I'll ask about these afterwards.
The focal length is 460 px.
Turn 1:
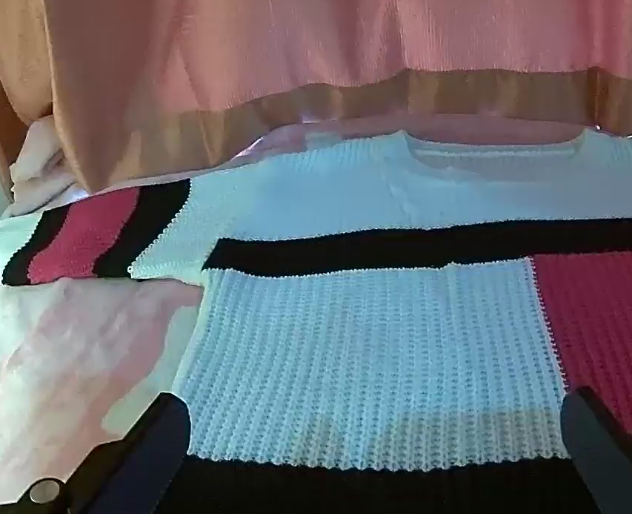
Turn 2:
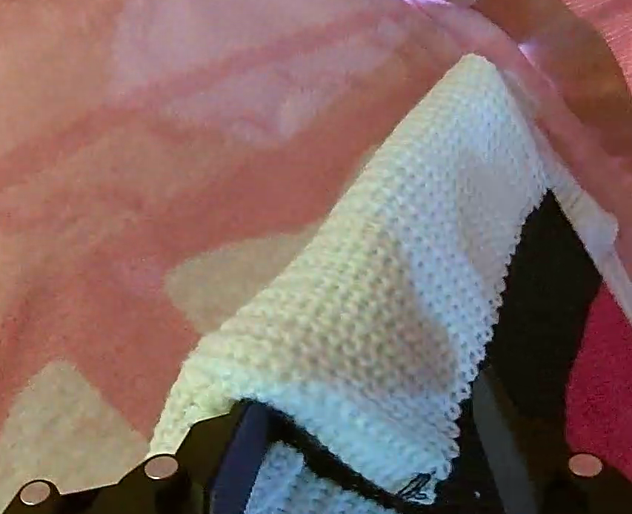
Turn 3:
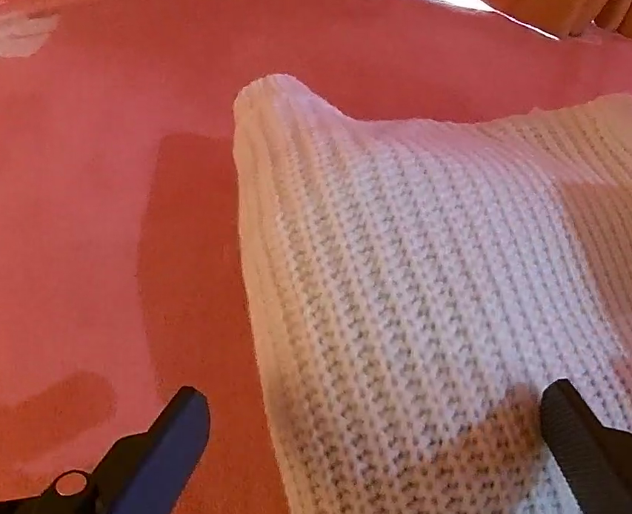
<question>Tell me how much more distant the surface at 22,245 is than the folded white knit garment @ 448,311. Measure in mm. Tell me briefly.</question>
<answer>Something like 85 millimetres.</answer>
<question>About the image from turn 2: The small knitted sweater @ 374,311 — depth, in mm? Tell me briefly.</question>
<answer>It's about 110 millimetres away.</answer>
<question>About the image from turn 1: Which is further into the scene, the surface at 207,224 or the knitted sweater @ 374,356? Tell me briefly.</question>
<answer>the surface at 207,224</answer>
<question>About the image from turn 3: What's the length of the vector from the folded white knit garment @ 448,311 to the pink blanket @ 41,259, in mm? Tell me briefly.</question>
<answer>Around 203 millimetres.</answer>
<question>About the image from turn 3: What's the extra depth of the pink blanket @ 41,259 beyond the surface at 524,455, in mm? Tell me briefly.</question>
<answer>The gap is 103 millimetres.</answer>
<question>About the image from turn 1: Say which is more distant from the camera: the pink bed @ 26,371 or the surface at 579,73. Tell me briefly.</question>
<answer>That would be the surface at 579,73.</answer>
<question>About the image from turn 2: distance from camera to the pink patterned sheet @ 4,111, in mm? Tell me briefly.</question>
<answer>Maybe 133 millimetres.</answer>
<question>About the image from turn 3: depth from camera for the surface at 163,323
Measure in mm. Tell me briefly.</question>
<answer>It's 201 millimetres away.</answer>
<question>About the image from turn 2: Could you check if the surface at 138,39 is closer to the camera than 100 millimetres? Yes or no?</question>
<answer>no</answer>
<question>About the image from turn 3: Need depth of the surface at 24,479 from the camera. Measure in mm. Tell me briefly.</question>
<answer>Maybe 150 millimetres.</answer>
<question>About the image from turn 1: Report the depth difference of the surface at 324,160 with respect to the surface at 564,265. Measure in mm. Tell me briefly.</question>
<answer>Around 179 millimetres deeper.</answer>
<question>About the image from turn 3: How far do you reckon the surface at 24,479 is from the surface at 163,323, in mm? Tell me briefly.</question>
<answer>Just about 101 millimetres.</answer>
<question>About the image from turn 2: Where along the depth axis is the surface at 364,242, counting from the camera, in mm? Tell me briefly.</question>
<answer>The camera is 118 millimetres from the surface at 364,242.</answer>
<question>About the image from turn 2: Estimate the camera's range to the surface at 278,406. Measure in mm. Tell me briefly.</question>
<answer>That's 98 millimetres.</answer>
